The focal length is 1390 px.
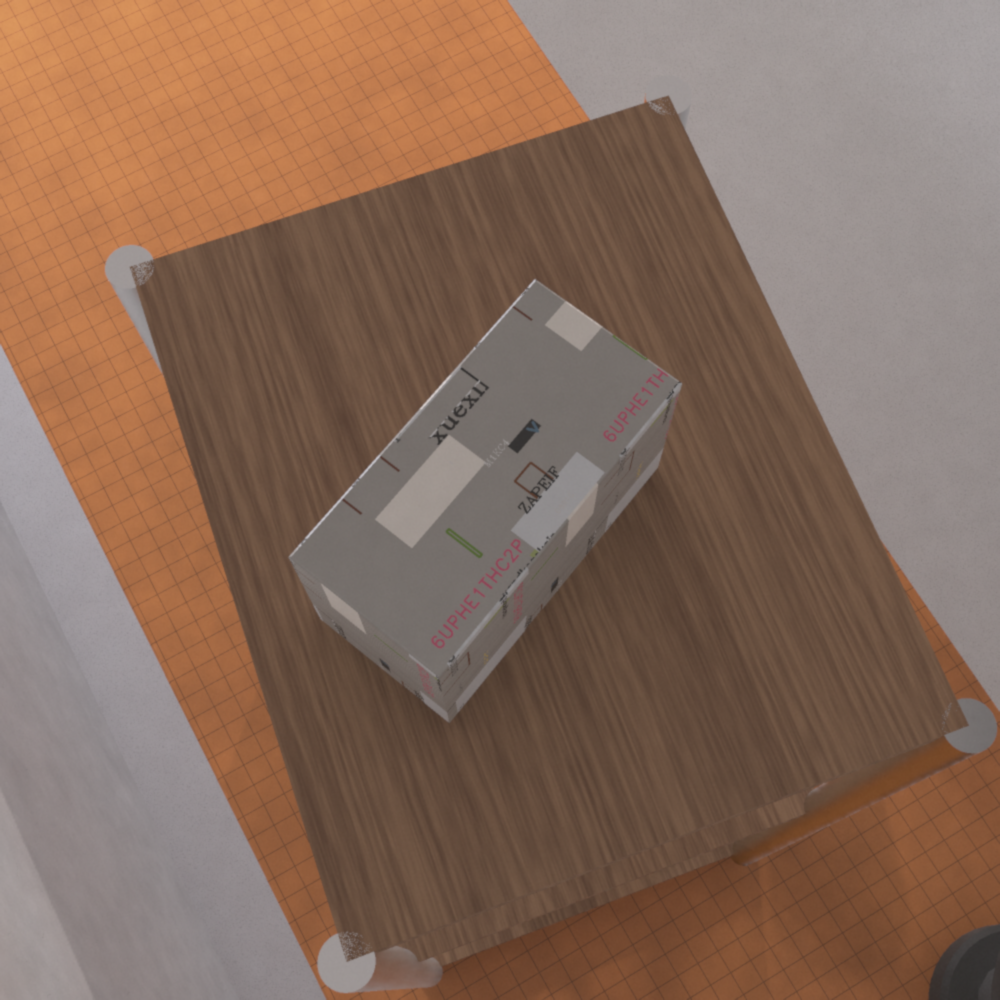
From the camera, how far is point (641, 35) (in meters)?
2.015

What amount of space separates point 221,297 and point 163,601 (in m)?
0.530

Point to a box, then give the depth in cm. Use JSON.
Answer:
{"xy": [488, 498], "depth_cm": 44.3}

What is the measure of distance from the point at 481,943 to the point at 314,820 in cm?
49.6

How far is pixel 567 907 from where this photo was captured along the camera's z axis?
3.123 feet

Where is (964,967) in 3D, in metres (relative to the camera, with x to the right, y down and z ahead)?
(0.307, 0.309, 0.921)

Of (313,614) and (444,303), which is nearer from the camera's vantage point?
(313,614)

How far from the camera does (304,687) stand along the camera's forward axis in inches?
19.87

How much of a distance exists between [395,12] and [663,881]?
0.761m

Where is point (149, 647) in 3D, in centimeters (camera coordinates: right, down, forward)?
(-43.4, 18.2, 172.4)

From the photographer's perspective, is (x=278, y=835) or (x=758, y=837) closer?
(x=758, y=837)

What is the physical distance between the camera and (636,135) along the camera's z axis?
580 millimetres

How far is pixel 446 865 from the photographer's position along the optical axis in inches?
19.05

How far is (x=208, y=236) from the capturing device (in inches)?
45.01

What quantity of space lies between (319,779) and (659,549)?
0.150 meters

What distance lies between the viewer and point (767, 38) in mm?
2012

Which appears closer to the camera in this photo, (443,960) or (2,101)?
(443,960)

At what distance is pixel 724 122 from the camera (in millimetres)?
1967
